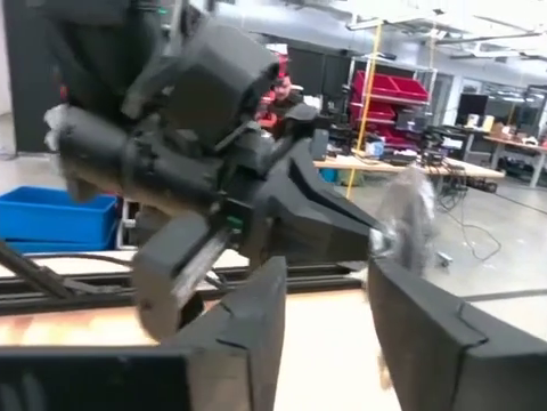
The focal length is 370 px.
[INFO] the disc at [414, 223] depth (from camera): 159mm
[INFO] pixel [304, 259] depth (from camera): 199mm
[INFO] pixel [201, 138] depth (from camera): 190mm
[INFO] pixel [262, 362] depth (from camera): 67mm
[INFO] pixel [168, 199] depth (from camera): 206mm
